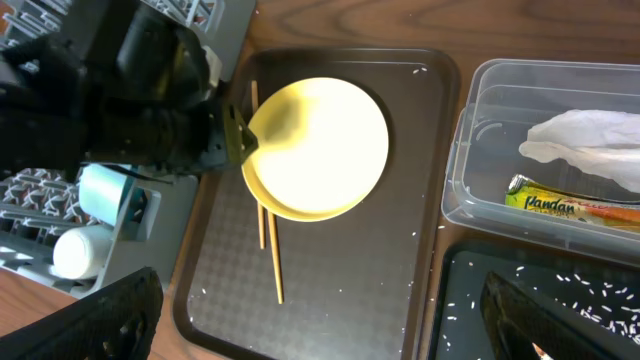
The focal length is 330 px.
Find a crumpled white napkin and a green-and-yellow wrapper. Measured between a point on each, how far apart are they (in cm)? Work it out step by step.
Crumpled white napkin: at (585, 145), depth ≈ 30.0 cm
Green-and-yellow wrapper: at (571, 204), depth ≈ 30.7 cm
Gap across the image ≈ 5.6 cm
Depth gap = 30.7 − 30.0 = 0.7 cm
Distance = √(gap across the image² + depth gap²) = √(5.6² + 0.7²) = 5.6 cm
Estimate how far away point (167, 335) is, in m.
0.415
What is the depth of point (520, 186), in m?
0.319
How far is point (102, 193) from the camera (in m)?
0.358
